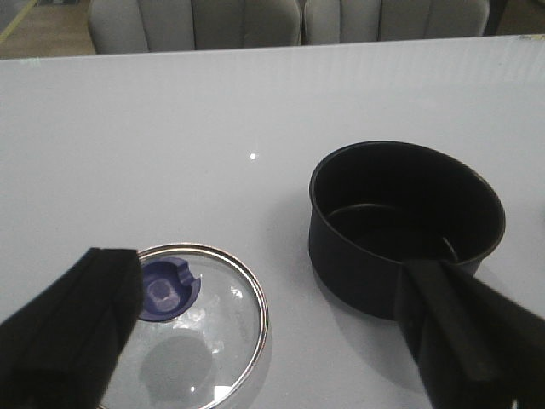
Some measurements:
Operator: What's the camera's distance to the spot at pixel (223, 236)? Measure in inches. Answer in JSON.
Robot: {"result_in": 18.0}
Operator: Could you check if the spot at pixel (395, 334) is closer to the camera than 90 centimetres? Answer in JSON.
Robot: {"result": true}
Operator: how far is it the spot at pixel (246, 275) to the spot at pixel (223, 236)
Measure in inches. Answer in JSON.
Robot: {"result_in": 2.5}
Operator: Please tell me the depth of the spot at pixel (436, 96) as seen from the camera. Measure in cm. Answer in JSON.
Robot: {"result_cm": 71.4}
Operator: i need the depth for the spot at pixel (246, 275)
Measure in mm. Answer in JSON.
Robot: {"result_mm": 412}
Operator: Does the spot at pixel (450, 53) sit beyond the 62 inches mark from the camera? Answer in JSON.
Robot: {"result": false}
